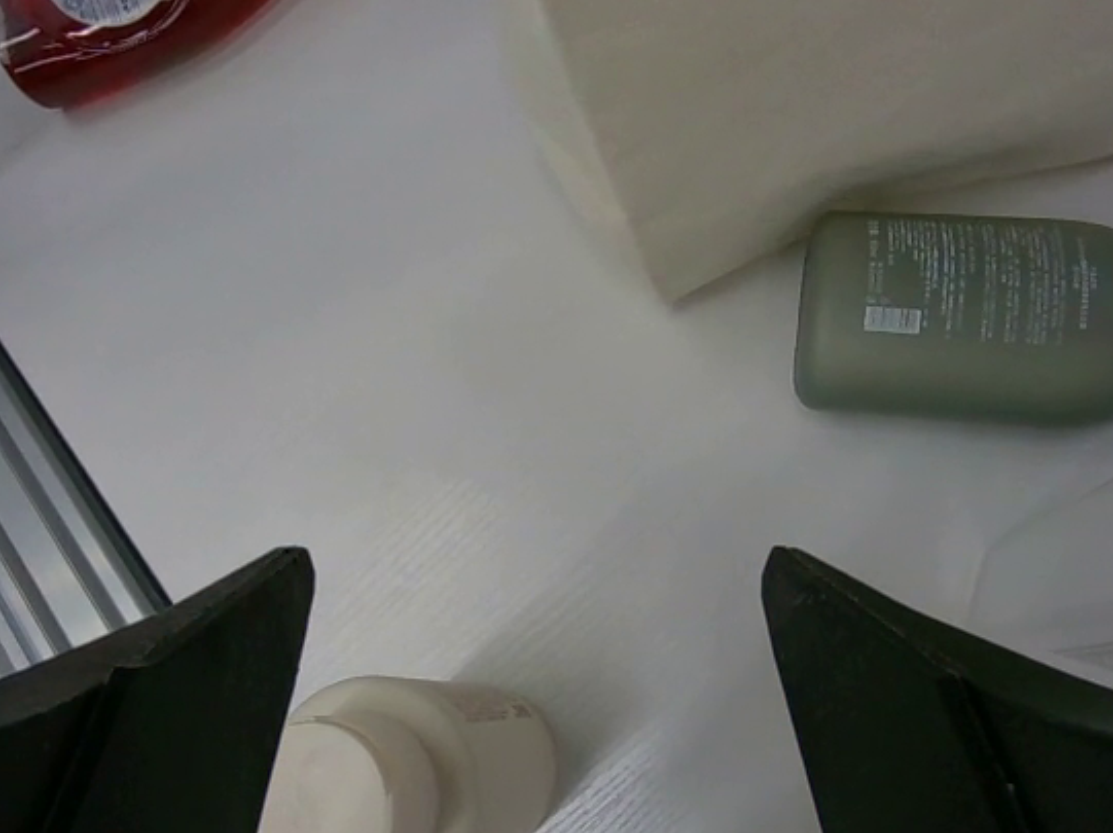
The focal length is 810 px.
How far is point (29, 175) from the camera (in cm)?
49.7
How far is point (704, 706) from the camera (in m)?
0.331
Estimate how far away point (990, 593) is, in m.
0.319
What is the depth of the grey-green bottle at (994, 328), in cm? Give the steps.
Real size ≈ 7.8 cm
Edges: (991, 421), (999, 217)
Apparent size = √((999 − 991)² + (421 − 217)²) = 204 px
Depth = focal length × real size / apparent size = 810 × 7.8 / 204 = 31.0 cm
